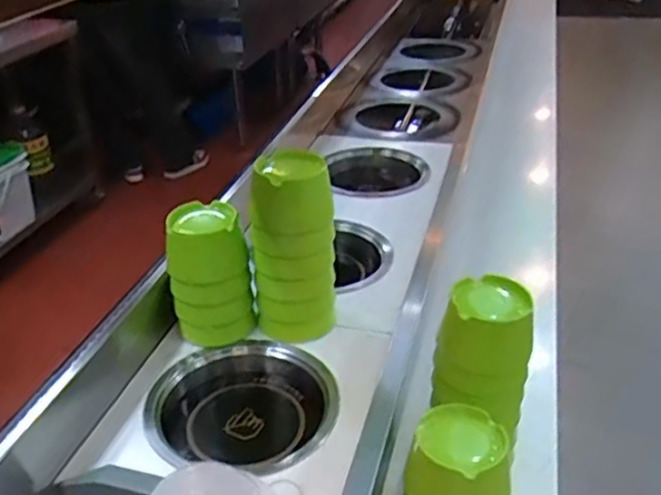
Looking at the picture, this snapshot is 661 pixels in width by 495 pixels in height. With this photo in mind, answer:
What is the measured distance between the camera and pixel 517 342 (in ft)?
2.52

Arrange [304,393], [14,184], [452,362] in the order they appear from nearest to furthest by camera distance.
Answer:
[452,362] < [304,393] < [14,184]

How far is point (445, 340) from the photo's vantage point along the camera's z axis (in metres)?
0.79

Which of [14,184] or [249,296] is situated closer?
[249,296]

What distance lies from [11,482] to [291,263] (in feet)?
1.30

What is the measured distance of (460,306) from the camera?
766mm

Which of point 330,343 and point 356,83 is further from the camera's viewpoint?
point 356,83

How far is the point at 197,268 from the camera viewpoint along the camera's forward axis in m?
0.88

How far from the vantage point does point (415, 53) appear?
2.10 m

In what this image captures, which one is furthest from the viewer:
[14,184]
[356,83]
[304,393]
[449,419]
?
[14,184]

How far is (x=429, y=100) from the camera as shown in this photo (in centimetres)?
174.2

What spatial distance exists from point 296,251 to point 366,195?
48.8 cm

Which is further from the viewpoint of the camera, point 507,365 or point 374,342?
point 374,342

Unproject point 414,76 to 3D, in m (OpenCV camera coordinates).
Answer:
(0.240, -0.491, 1.984)

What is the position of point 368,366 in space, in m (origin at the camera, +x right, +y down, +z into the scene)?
(0.049, 0.156, 0.902)

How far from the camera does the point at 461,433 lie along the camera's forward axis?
2.353ft

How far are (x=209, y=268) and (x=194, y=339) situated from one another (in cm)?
10.8

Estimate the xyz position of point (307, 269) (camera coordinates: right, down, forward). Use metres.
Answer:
(-0.030, 0.028, 0.875)

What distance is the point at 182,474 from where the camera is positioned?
537 millimetres

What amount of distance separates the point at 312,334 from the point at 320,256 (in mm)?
117

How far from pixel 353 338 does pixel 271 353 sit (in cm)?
11.7

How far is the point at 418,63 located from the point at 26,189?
1448 millimetres

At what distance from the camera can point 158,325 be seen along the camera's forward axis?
90.5cm
